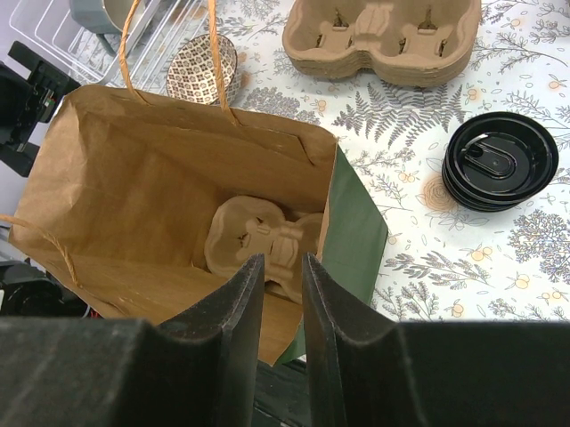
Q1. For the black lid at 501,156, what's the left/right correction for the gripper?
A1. Right: 20.6 cm

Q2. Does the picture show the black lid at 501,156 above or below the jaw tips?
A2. Above

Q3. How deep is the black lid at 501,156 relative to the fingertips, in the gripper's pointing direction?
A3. 17.6 cm

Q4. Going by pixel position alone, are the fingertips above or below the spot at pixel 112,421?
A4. Above

